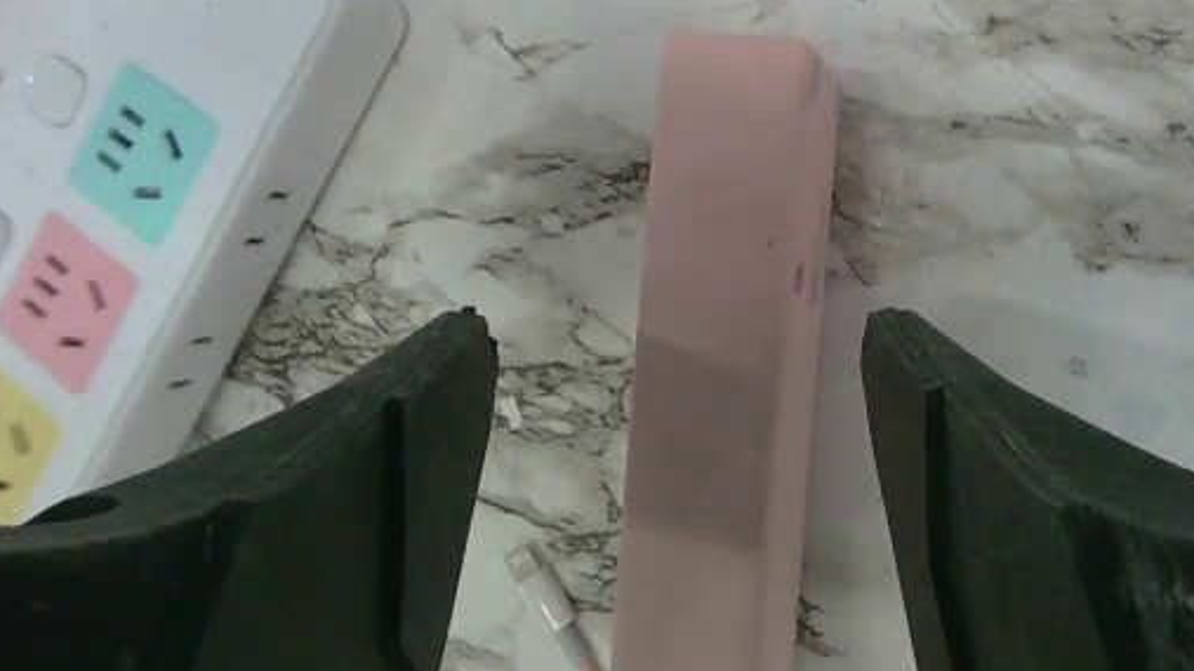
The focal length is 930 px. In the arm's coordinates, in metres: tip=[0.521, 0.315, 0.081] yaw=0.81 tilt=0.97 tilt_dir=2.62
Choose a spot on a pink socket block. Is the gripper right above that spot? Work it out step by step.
Pink socket block: at (64, 304)
Spot straight below the gripper: (711, 326)
Offset right in the image ≈ -0.174 m
Offset up in the image ≈ 0.003 m
Image right, in the arm's axes = (cos(yaw), sin(yaw)) = (cos(0.81), sin(0.81)) = (0.689, 0.724)
Image up, in the arm's axes = (-sin(yaw), cos(yaw)) = (-0.724, 0.689)
Move = offset right · image right + offset up · image up = -0.174 · (0.689, 0.724) + 0.003 · (-0.724, 0.689) = (-0.122, -0.124) m
New position = tip + move = (0.521, 0.315) + (-0.122, -0.124) = (0.399, 0.191) m
Distance to move = √((-0.122)² + (-0.124)²) = 0.174 m
Lined up (within 0.02 m)? 0.174 ≥ 0.02, so no
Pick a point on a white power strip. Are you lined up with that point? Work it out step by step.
White power strip: at (149, 163)
Spot straight below the gripper: (711, 326)
Offset right in the image ≈ -0.146 m
Offset up in the image ≈ 0.037 m
Image right, in the arm's axes = (cos(yaw), sin(yaw)) = (cos(0.81), sin(0.81)) = (0.689, 0.724)
Image up, in the arm's axes = (-sin(yaw), cos(yaw)) = (-0.724, 0.689)
Move = offset right · image right + offset up · image up = -0.146 · (0.689, 0.724) + 0.037 · (-0.724, 0.689) = (-0.127, -0.080) m
New position = tip + move = (0.521, 0.315) + (-0.127, -0.080) = (0.394, 0.235) m
Distance to move = √((-0.127)² + (-0.080)²) = 0.150 m
Lined up (within 0.02 m)? 0.150 ≥ 0.02, so no
